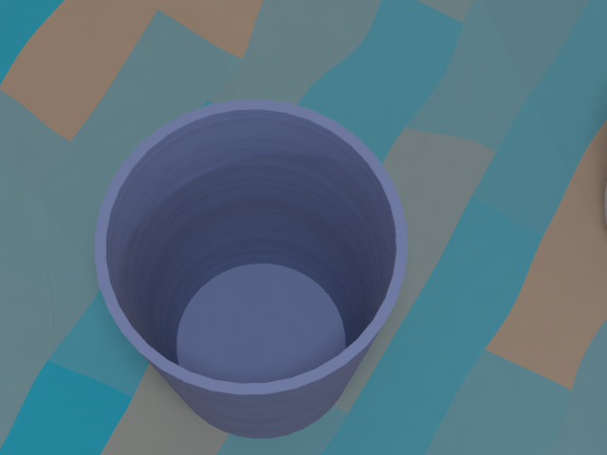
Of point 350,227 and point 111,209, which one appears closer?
point 111,209

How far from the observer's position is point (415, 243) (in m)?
0.634

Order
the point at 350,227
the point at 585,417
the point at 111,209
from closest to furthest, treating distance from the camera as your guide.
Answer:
1. the point at 111,209
2. the point at 350,227
3. the point at 585,417

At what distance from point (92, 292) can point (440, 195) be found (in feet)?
0.371

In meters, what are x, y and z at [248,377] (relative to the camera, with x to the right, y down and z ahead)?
(-0.017, 0.046, 0.615)

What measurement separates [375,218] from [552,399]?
10.1 cm

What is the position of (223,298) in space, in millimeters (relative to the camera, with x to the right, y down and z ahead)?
(-25, 22, 624)

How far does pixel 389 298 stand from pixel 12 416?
147 mm

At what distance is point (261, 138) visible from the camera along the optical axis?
0.559m

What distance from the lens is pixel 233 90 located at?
652 mm

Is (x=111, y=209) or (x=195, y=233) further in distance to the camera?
(x=195, y=233)

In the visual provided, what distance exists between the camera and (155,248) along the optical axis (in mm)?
579

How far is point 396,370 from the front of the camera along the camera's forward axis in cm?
62.0

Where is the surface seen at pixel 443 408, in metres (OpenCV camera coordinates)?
(0.042, 0.055, 0.616)

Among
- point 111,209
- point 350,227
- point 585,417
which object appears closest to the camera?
point 111,209

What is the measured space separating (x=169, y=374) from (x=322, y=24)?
17.6cm

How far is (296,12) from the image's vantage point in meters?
0.661

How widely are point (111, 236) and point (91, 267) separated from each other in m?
0.095

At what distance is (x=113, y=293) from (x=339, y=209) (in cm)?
7.9

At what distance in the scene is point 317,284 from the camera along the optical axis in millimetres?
625

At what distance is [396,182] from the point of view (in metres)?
0.641

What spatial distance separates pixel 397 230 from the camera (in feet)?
1.749

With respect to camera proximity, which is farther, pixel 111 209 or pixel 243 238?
pixel 243 238
